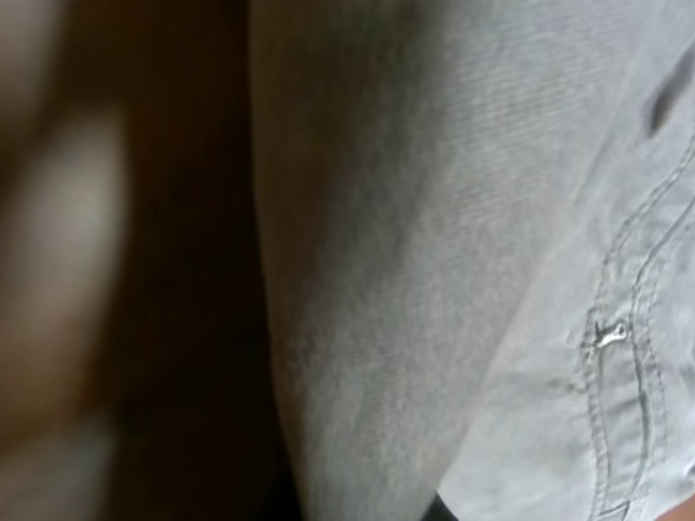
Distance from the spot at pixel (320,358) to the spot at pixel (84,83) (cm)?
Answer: ~6.4 cm
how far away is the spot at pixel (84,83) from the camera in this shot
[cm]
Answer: 8.3 cm, roughly.
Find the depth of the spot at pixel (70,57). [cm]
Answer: Close to 8.0 cm.
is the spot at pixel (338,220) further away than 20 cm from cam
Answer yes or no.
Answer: no
